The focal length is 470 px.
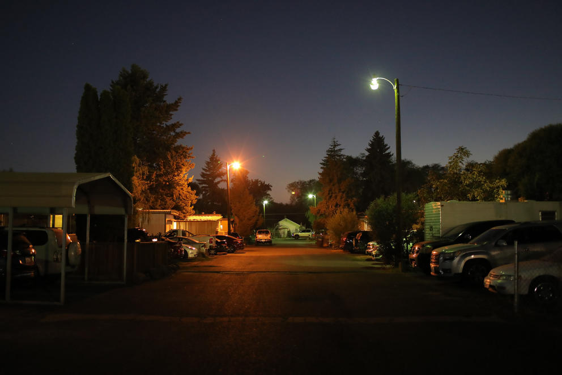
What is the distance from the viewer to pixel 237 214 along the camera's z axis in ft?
179

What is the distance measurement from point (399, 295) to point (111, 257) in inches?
355

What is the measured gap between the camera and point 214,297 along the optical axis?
11836mm

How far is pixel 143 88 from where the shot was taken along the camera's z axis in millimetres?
38594

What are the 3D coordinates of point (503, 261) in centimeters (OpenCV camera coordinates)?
(618, 204, 1306)

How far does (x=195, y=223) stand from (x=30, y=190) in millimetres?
36116

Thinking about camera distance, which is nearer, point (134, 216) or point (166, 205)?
point (134, 216)

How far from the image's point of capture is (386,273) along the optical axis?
18.1m

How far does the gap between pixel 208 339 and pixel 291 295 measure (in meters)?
4.87

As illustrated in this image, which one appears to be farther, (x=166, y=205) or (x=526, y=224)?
(x=166, y=205)

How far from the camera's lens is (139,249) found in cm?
1585

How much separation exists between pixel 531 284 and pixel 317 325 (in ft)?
15.7

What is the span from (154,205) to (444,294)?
32.5 m

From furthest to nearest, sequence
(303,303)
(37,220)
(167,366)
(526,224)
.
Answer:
(37,220), (526,224), (303,303), (167,366)

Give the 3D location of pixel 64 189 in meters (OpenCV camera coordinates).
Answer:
(-4.67, 0.04, 10.15)

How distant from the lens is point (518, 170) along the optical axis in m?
40.1

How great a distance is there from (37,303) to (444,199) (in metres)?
24.9

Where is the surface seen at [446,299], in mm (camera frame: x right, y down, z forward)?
(4019, 2721, 11422)

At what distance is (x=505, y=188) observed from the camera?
31500 millimetres

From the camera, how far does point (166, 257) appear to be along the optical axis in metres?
18.2

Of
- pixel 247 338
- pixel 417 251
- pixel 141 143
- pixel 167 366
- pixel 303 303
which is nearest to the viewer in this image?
pixel 167 366

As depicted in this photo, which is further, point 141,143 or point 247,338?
point 141,143

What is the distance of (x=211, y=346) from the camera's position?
7.06m
